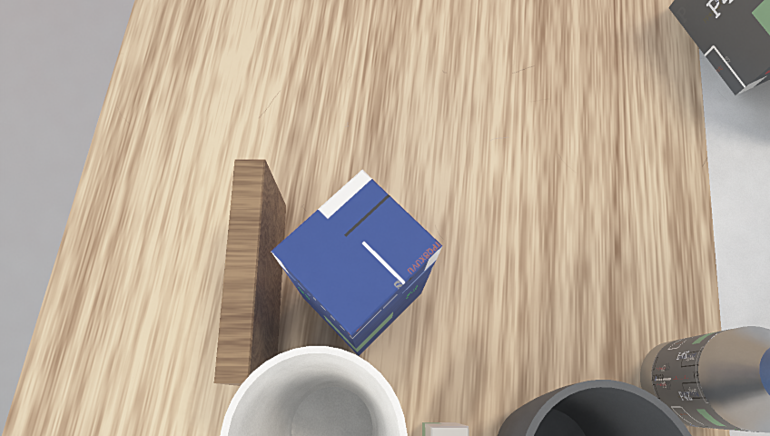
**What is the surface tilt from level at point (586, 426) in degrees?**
82

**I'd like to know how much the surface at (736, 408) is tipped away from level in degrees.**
60

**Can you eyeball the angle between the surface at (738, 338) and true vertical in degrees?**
30

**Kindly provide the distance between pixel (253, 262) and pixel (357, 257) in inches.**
3

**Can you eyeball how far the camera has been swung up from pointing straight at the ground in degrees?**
18

